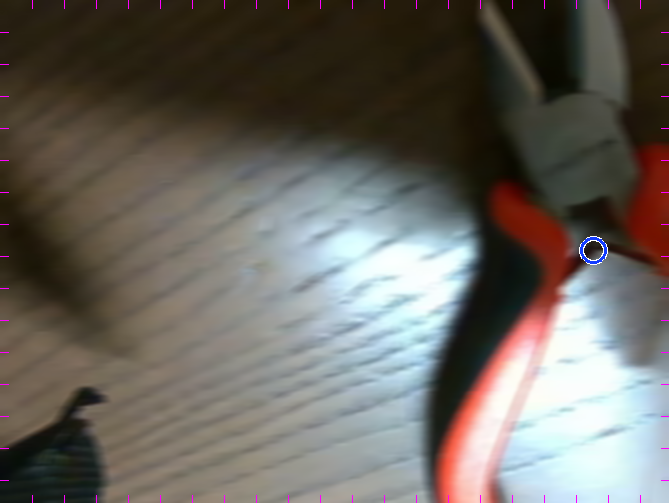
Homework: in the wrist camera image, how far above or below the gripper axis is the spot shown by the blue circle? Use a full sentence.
In the end effector frame, the vertical misalignment between the approach axis and the spot shown by the blue circle is 32 mm up.
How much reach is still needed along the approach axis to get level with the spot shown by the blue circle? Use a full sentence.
In the pointing direction, the distance still to close between the jaws and the spot shown by the blue circle is 13 mm.
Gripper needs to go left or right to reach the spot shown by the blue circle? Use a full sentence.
In this image, the spot shown by the blue circle sits on the gripper's right.
